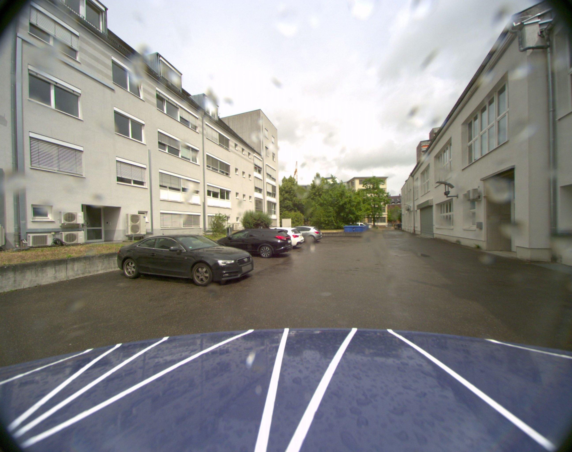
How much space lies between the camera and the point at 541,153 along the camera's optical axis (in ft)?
22.1

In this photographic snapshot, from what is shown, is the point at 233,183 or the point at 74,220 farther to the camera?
the point at 233,183

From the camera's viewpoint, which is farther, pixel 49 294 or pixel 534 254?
pixel 534 254

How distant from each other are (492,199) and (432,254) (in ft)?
12.1

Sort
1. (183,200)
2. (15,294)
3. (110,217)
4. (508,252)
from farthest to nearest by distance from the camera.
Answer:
(183,200), (110,217), (508,252), (15,294)

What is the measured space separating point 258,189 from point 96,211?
65.8ft

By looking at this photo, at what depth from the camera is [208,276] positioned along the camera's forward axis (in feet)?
16.9

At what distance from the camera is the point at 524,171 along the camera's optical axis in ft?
23.3

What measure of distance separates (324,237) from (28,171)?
69.9ft

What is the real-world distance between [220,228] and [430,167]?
71.6ft

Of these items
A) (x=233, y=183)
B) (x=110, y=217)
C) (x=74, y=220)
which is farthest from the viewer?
(x=233, y=183)

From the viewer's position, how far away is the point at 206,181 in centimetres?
1977

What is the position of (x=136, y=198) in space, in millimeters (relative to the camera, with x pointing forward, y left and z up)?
(13376, 10050, 1986)

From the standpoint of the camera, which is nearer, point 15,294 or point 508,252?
point 15,294

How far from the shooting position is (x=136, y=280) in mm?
6144

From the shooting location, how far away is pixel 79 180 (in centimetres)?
1062

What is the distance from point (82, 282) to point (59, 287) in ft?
1.63

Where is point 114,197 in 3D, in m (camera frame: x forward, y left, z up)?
(12.17, 10.45, 1.87)

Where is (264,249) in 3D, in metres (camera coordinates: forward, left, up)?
(9.89, 1.14, -1.04)

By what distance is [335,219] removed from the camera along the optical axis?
3073cm

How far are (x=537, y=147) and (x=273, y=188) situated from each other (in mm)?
32135

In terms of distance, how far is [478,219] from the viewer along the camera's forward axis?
10.4 metres

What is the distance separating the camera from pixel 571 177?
602 centimetres
